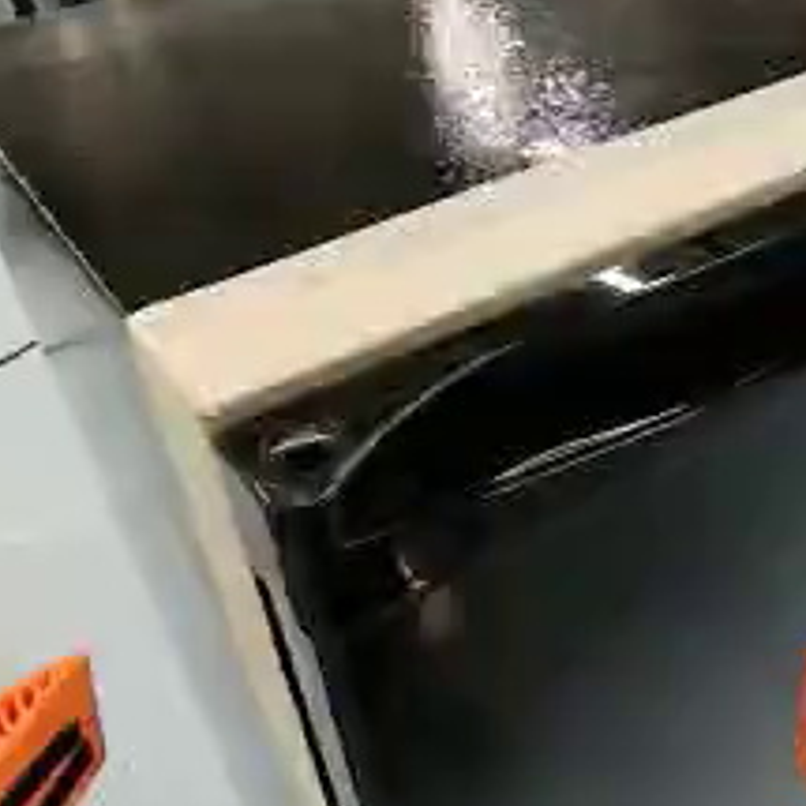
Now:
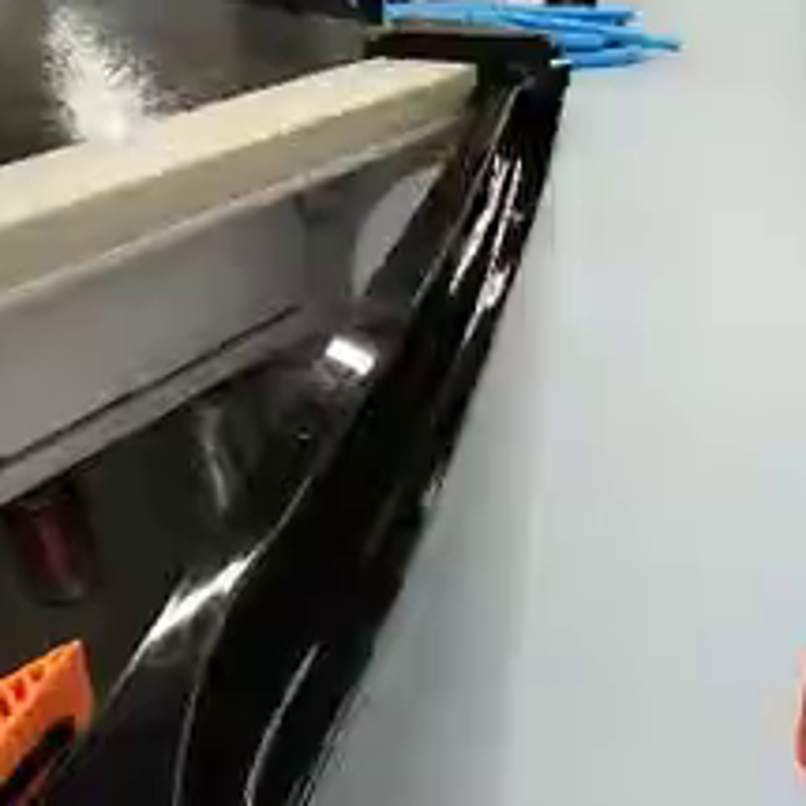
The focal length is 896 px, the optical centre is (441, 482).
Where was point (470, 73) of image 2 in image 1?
out of view
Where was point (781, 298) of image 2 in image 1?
out of view
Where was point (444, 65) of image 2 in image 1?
out of view
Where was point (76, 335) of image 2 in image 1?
hidden
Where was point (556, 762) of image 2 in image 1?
out of view
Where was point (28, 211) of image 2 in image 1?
out of view
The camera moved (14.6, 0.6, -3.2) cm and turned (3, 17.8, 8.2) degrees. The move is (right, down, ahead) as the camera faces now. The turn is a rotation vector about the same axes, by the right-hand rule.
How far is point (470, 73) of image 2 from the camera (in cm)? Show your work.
Match in image 1: out of view, so can't triangulate
Estimated depth ≈ 44.4 cm
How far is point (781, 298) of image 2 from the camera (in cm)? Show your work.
Match in image 1: out of view, so can't triangulate
Estimated depth ≈ 194.3 cm
